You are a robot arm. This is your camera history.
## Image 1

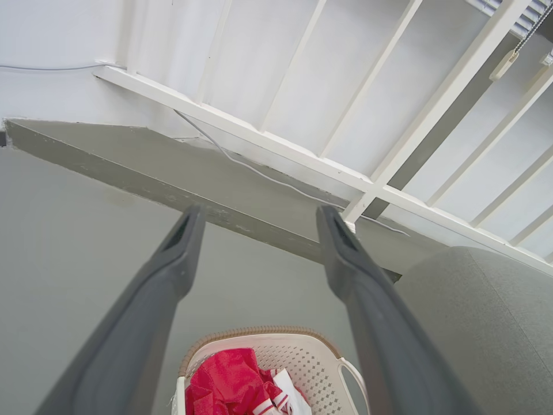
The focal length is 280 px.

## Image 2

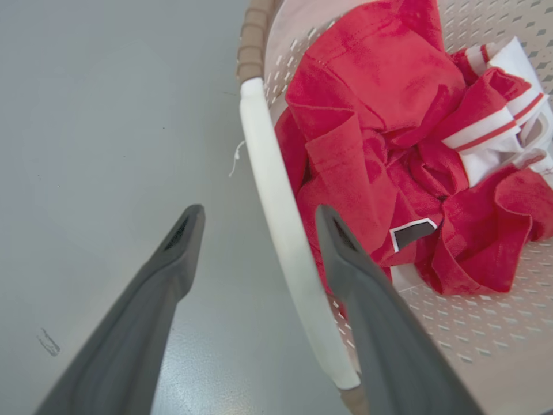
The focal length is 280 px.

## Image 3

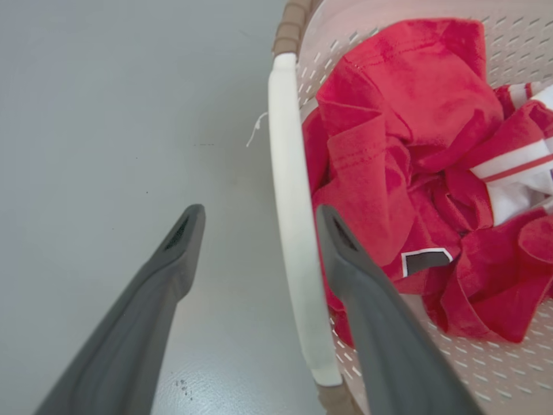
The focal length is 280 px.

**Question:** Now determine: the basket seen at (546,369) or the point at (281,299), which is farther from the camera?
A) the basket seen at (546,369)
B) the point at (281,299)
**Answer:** B

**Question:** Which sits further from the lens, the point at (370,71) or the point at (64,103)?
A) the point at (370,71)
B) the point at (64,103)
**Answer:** B

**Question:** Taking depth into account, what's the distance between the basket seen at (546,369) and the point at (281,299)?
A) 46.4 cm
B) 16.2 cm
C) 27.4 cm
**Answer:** B

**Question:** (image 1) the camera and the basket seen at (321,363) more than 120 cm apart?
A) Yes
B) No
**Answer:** B

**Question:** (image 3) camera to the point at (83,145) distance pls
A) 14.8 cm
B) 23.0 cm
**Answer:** B

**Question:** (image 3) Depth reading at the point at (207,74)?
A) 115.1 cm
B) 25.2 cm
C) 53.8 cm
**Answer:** B

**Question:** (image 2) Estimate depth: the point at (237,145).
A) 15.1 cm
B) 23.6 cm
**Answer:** B

